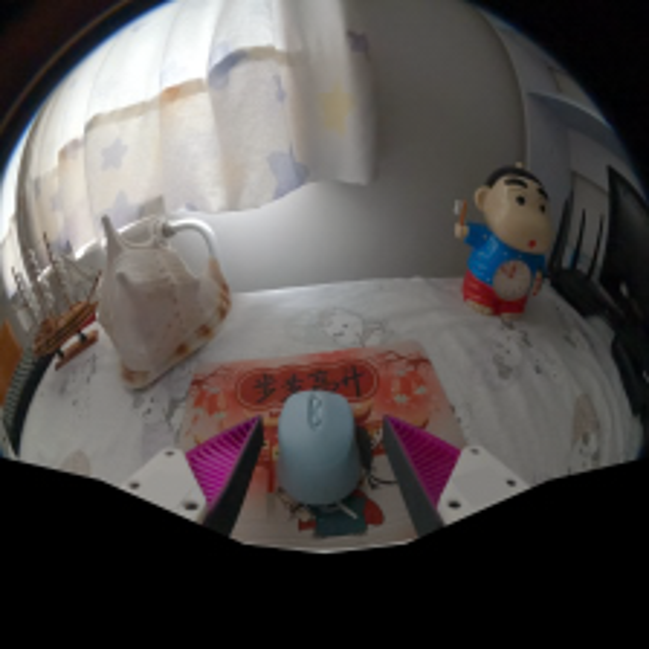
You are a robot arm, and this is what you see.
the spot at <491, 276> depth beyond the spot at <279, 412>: 0.066 m
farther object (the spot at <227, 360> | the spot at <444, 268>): The spot at <444, 268>
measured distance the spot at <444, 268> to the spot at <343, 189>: 0.329 m
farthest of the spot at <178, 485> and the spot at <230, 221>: The spot at <230, 221>
